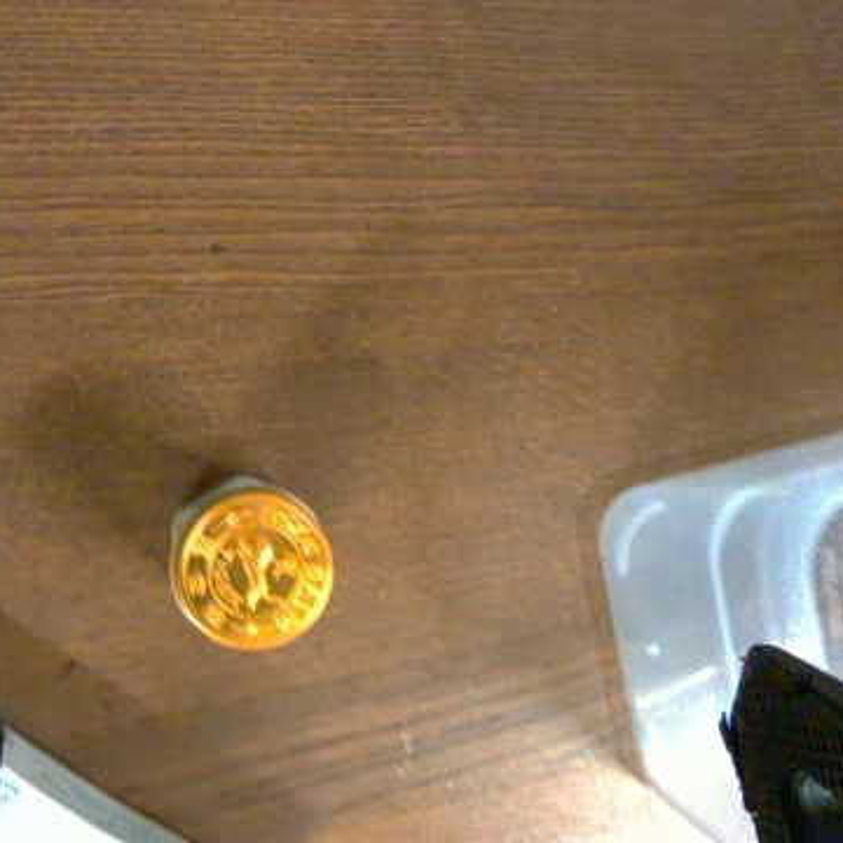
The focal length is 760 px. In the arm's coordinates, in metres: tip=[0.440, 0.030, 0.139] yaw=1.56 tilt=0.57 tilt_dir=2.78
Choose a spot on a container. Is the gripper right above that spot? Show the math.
Container: pixel (722, 551)
Where the gripper would land: (284, 585)
Error right in the picture ≈ 0.167 m
Error up in the picture ≈ 0.002 m
Picture right, in the arm's axes = (cos(yaw), sin(yaw)) = (cos(1.56), sin(1.56)) = (0.011, 1.000)
Picture up, in the arm's axes = (-sin(yaw), cos(yaw)) = (-1.000, 0.011)
Move = error right * picture right + error up * picture up = 0.167 * (0.011, 1.000) + 0.002 * (-1.000, 0.011) = (0.000, 0.167) m
Goal = tip + move = (0.440, 0.030) + (0.000, 0.167) = (0.440, 0.197) m
Distance to move = sqrt(0.000^2 + 0.167^2) = 0.167 m
Lined up (within 0.02 m)? 0.167 >= 0.02, so no
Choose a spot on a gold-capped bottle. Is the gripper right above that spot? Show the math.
Gold-capped bottle: pixel (249, 570)
Where the gripper would land: (284, 585)
Error right in the picture ≈ -0.009 m
Error up in the picture ≈ 0.004 m
Picture right, in the arm's axes = (cos(yaw), sin(yaw)) = (cos(1.56), sin(1.56)) = (0.011, 1.000)
Picture up, in the arm's axes = (-sin(yaw), cos(yaw)) = (-1.000, 0.011)
Move = error right * picture right + error up * picture up = -0.009 * (0.011, 1.000) + 0.004 * (-1.000, 0.011) = (-0.004, -0.009) m
Goal = tip + move = (0.440, 0.030) + (-0.004, -0.009) = (0.436, 0.021) m
Distance to move = sqrt((-0.004)^2 + (-0.009)^2) = 0.010 m
Lined up (within 0.02 m)? 0.010 < 0.02, so yes
